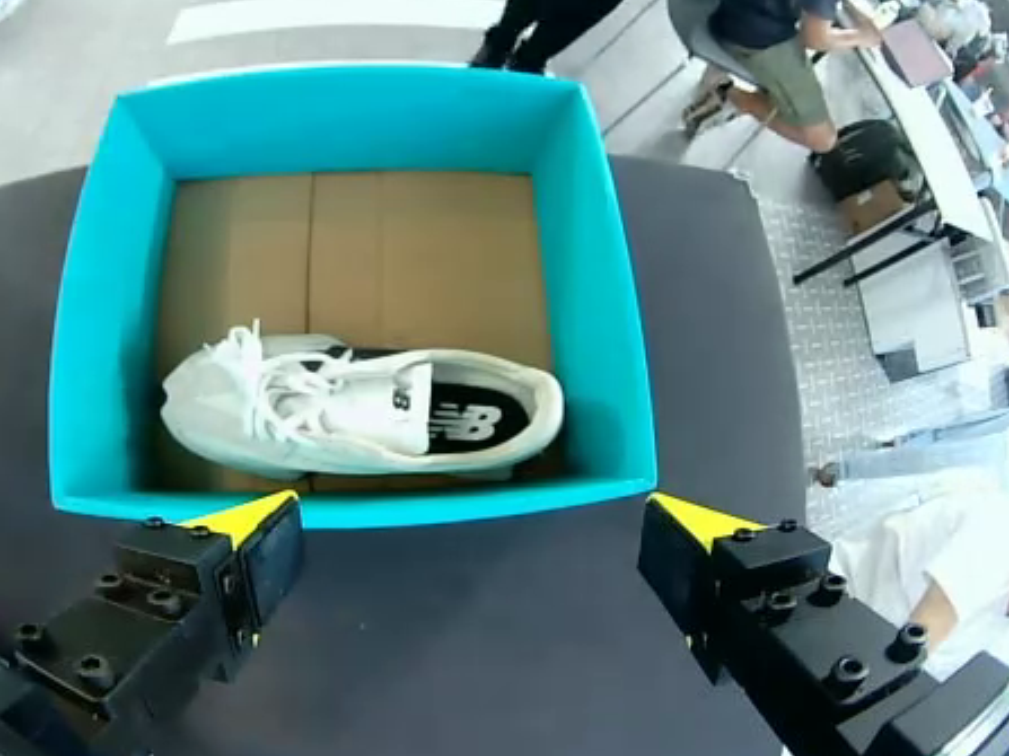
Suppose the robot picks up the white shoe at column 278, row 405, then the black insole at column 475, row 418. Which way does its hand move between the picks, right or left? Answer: right
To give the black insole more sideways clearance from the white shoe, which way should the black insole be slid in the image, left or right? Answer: right
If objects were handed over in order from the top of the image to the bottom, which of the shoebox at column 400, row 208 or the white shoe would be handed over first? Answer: the shoebox
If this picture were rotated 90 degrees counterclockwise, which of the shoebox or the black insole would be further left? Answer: the shoebox
